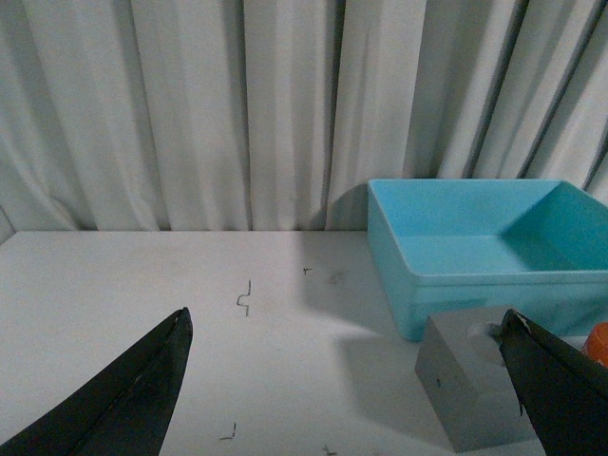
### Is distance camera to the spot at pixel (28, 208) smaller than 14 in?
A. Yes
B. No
B

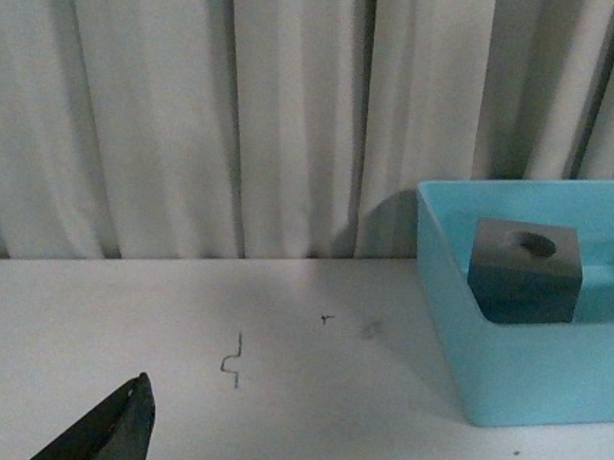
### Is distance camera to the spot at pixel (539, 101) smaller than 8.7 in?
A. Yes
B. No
B

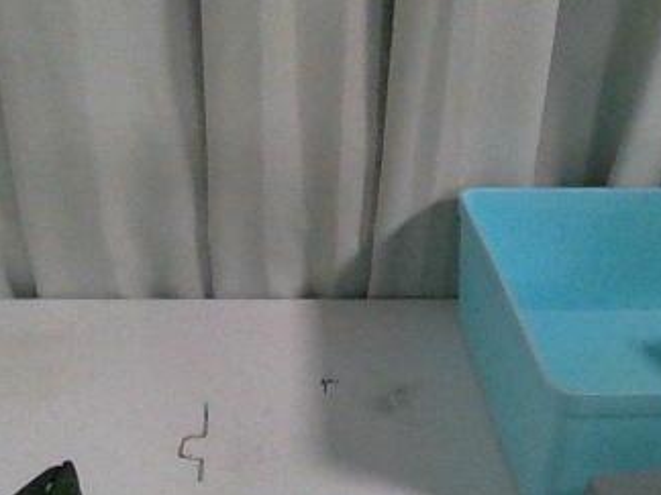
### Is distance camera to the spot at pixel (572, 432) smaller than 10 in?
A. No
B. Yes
A

